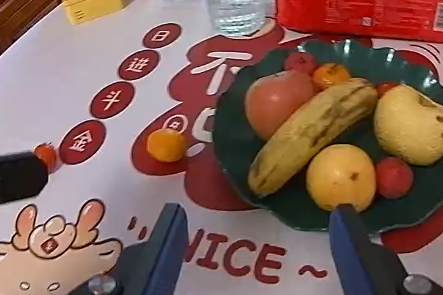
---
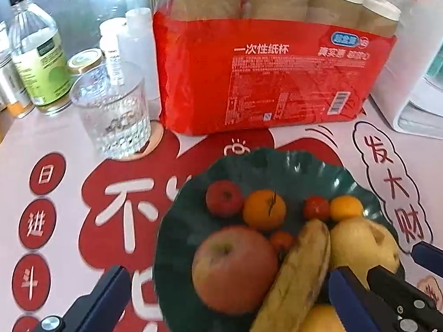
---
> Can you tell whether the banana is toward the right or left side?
right
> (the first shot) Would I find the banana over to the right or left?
right
